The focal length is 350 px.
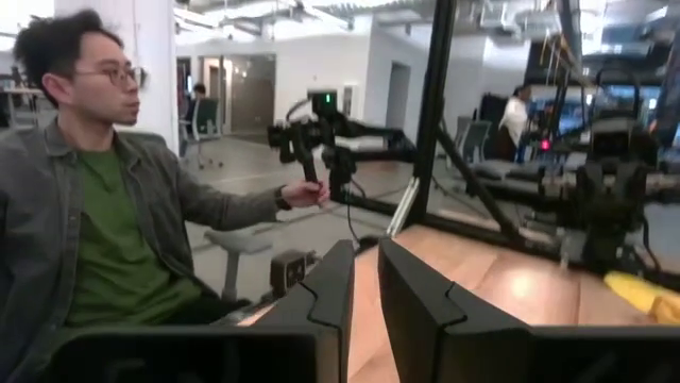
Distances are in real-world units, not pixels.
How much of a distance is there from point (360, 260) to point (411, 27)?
220.47 inches

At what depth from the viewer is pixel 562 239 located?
28.58 inches

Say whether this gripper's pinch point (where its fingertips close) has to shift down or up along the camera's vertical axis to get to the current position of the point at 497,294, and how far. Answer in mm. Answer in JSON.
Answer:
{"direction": "down", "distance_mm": 136}

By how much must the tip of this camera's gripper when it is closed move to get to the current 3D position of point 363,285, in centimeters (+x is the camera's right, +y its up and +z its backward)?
(2.8, -11.9, -40.6)

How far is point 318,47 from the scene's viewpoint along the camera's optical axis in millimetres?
5340

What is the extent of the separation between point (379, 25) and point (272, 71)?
71.38 inches

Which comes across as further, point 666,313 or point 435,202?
point 435,202

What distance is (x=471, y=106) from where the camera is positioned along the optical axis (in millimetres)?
5256

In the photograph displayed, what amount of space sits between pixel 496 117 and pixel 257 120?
362.6 centimetres

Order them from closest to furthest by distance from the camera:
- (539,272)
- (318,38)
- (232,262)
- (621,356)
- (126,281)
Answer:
(621,356)
(539,272)
(126,281)
(232,262)
(318,38)

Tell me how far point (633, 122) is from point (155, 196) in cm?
96.8

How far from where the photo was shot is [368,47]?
17.510 ft

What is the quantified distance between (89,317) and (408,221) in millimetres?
726

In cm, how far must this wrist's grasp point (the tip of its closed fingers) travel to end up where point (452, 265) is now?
55.6

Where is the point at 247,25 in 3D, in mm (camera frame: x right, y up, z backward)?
(-1389, 2567, -5219)

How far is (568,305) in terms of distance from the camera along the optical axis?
50.9 cm

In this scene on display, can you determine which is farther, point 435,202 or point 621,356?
point 435,202

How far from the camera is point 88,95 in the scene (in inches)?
27.59

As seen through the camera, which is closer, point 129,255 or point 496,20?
point 129,255

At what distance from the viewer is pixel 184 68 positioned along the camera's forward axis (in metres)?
5.237

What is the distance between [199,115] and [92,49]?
4.204 m

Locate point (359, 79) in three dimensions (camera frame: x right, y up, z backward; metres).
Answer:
(0.337, 1.800, -5.422)

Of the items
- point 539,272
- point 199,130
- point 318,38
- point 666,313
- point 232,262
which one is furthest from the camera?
point 318,38

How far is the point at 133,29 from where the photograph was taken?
225.0 centimetres

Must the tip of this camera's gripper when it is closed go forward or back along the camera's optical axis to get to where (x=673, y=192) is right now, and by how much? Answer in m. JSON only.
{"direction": "forward", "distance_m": 0.370}

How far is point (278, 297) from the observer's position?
46.4 cm

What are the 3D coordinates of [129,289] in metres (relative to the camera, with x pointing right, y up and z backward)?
(-0.477, -0.219, -0.779)
